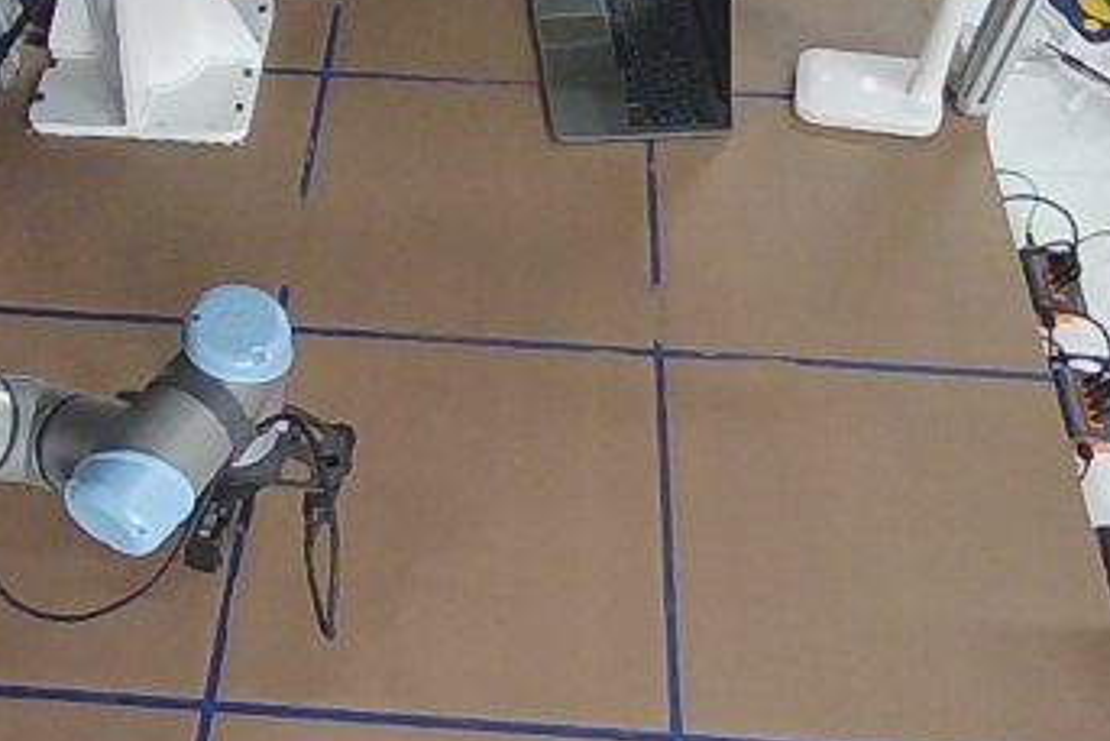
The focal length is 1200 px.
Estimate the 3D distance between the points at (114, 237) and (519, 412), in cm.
49.4
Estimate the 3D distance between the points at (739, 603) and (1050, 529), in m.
0.310
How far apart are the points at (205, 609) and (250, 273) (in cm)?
39.1
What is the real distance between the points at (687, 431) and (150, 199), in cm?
65.0
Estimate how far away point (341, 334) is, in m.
1.247
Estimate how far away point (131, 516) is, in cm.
77.4
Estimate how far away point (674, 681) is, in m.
1.031
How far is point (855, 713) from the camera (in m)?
1.019
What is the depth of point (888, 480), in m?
1.152
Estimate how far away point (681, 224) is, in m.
1.336
